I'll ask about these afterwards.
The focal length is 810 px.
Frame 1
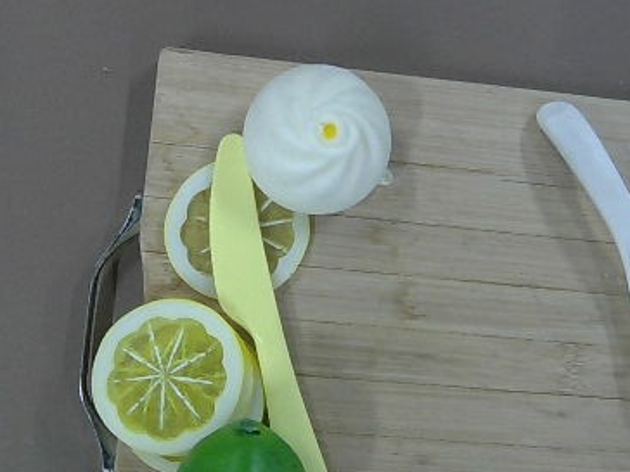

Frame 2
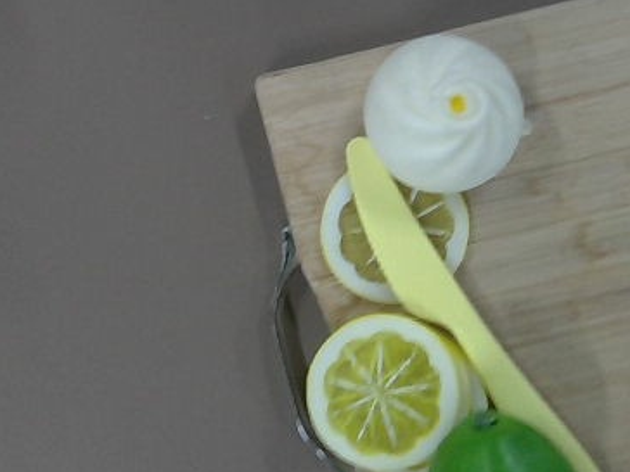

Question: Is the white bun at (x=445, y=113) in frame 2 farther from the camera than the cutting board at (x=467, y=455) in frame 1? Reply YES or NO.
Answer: NO

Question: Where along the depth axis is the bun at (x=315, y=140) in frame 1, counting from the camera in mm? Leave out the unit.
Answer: 302

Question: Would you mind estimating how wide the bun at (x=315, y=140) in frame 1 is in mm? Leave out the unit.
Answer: 58

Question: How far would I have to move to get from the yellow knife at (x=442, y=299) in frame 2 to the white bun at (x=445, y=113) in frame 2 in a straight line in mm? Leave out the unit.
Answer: 76

